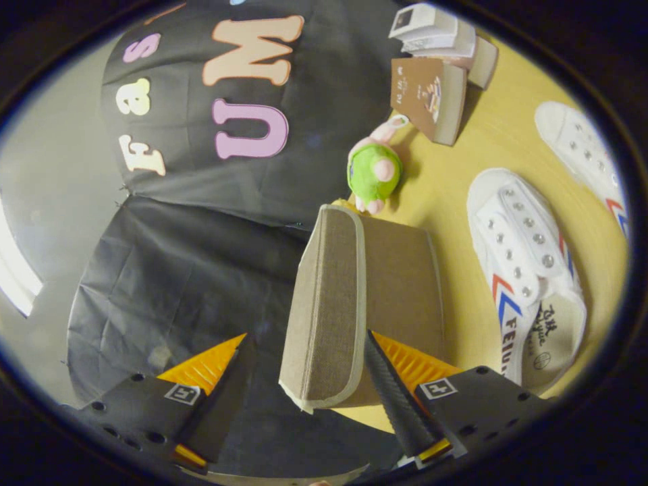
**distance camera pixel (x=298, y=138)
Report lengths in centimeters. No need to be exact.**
74

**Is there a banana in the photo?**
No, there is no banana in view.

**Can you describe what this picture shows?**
A two-fingered gripper with orange and black jaws is over a tan fabric box, with white sneakers, a small plush toy, books or boxes, and black fabric with colorful letters around it.

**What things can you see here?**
I can see a tan fabric box, a pair of white sneakers, a green and pink plush toy, colorful letters, black fabric, some small books or boxes, and gripper jaws.

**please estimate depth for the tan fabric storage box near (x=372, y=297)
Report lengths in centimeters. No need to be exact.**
22

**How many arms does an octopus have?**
An octopus has eight arms.

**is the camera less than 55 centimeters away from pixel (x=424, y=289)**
yes

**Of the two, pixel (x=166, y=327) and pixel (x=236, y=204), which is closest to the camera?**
pixel (x=166, y=327)

